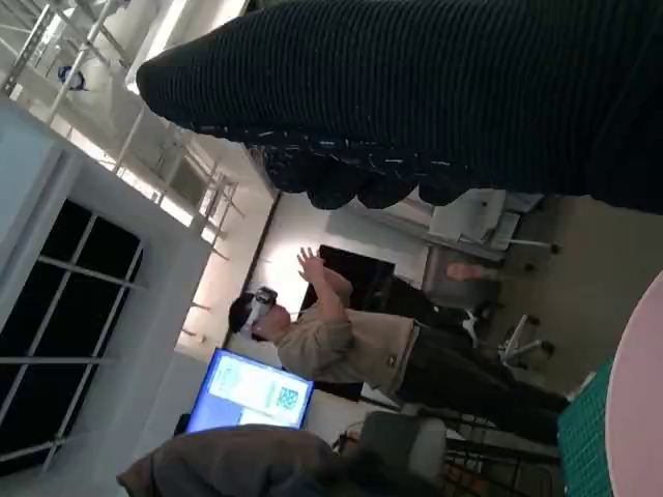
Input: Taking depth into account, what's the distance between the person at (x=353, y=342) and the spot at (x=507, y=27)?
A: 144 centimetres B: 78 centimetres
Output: A
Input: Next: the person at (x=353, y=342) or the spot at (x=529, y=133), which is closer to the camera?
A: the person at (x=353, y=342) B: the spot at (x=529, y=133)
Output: B
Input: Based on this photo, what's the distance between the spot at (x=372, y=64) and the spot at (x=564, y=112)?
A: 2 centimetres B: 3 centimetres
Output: B
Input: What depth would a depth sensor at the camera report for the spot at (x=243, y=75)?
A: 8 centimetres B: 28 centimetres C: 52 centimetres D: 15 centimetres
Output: A
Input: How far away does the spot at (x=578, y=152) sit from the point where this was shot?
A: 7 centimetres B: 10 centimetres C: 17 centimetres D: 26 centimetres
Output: A
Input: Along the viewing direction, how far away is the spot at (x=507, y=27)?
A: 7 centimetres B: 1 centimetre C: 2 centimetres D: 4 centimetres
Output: A
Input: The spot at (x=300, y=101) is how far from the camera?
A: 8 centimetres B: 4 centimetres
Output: A
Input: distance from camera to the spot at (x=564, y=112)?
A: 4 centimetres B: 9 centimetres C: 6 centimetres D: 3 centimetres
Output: C
